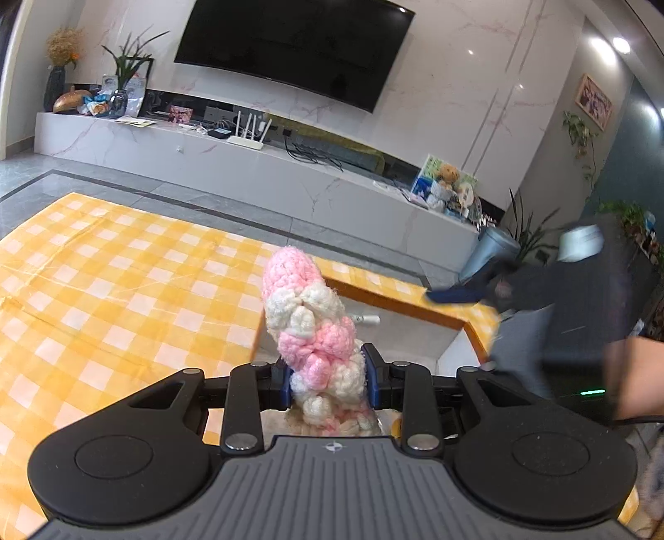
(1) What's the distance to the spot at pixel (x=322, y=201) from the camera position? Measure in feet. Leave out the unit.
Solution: 5
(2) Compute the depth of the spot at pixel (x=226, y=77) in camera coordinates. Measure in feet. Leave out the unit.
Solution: 5
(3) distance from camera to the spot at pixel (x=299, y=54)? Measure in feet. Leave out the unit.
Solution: 4
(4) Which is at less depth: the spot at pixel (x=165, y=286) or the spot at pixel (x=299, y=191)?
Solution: spot at pixel (x=165, y=286)
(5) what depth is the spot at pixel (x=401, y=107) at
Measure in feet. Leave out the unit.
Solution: 5
